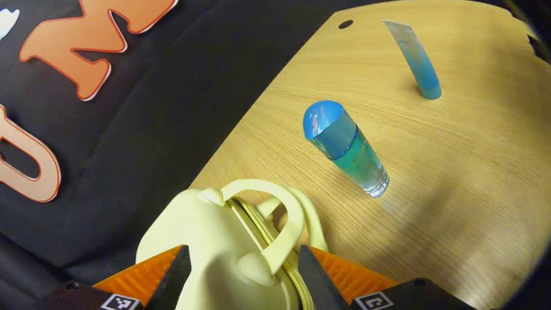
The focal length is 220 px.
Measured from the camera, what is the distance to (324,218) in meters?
0.296

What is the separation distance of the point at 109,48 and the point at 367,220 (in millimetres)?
654

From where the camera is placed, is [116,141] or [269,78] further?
[269,78]

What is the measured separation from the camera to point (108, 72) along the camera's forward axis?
15.07 inches

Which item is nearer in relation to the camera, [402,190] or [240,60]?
[402,190]

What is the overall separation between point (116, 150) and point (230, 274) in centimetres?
53.0

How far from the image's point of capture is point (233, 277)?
15.6 cm

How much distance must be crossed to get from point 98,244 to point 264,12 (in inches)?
41.54

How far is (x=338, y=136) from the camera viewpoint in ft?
0.523

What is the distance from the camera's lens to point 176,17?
1.359 ft

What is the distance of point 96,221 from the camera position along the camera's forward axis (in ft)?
1.687

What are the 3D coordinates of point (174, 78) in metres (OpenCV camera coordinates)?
(-0.259, -0.232, 0.494)

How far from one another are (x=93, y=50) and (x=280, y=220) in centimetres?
60.1

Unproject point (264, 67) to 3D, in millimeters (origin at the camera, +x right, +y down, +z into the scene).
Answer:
(-25, -305, 627)

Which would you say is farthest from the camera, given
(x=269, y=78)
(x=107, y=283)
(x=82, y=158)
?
(x=269, y=78)

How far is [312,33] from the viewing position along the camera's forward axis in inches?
25.20

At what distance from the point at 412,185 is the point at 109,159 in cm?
67.9

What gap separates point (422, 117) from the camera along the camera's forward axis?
0.850ft

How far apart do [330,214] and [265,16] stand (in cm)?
61.7

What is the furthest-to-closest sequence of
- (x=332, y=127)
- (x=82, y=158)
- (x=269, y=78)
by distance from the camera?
(x=269, y=78) → (x=82, y=158) → (x=332, y=127)

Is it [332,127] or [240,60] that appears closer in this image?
[332,127]

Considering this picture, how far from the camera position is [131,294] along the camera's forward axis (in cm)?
6.2

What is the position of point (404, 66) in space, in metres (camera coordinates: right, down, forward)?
(0.241, -0.178, 0.318)
